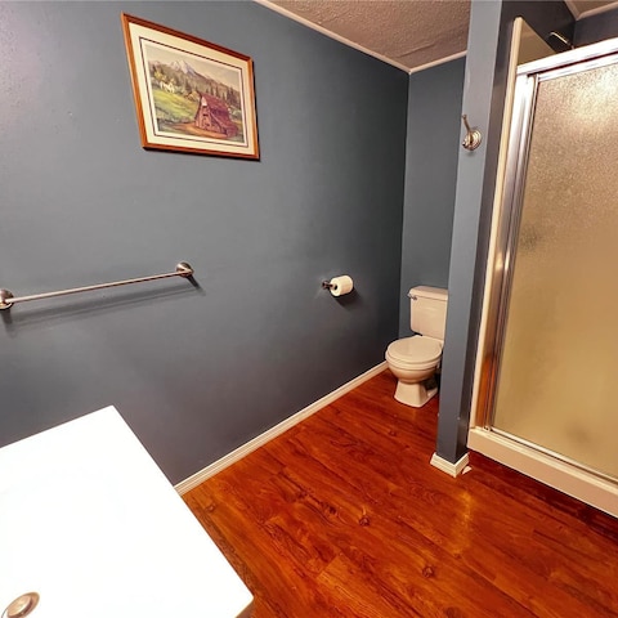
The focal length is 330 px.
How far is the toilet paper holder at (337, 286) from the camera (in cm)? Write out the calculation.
Edge pixels: (322, 288), (353, 281)
Actual span ~ 19.2 cm
Span in pixels = sqrt((353 - 322)**2 + (288 - 281)**2) = 32 px
Depth = focal length * actual span / span in pixels = 330 * 19.2 / 32 = 198.0 cm
